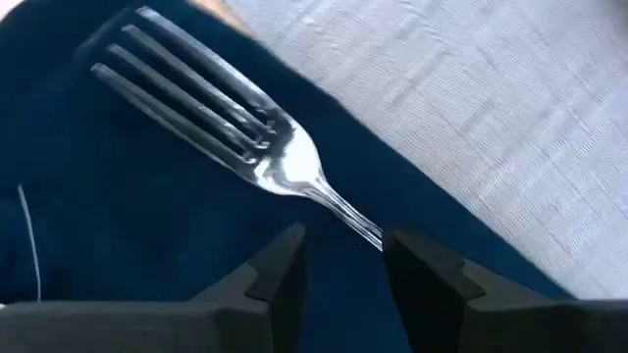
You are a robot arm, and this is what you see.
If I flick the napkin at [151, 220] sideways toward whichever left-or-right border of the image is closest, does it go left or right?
left

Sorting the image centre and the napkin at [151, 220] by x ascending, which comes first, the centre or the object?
the object

